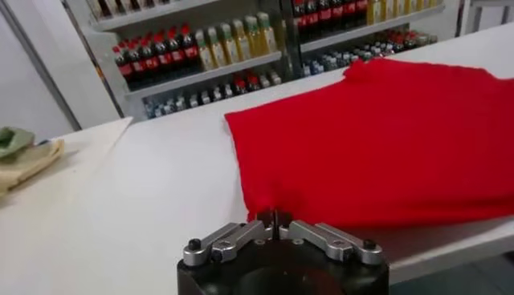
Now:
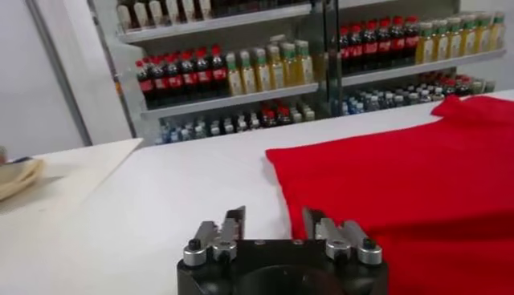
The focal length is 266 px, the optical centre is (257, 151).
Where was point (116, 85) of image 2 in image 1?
[97, 71]
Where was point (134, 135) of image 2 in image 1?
[122, 116]
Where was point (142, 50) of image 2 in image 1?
[117, 36]
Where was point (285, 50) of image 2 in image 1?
[248, 24]
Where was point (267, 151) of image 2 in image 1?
[225, 116]
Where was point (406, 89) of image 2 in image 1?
[363, 48]
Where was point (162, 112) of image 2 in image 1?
[144, 92]
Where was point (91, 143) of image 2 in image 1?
[80, 127]
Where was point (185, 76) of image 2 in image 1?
[160, 57]
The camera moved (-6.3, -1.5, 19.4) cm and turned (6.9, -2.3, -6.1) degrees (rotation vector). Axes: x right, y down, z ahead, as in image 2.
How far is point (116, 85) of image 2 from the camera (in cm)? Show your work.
Same point in image 1: (97, 71)
Lens distortion: small
Without the rotation = (97, 71) rotated by (-6.9, 2.3, 6.1) degrees = (123, 91)
Shift in x = 123 - 116 = 7 px, too small to triangulate
Depth by eye: about 115.1 cm
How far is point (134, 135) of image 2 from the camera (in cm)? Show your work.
Same point in image 1: (122, 116)
Lens distortion: small
Without the rotation = (122, 116) rotated by (-6.9, 2.3, 6.1) degrees = (139, 135)
Shift in x = 139 - 134 = 5 px, too small to triangulate
Depth by eye: about 125.1 cm
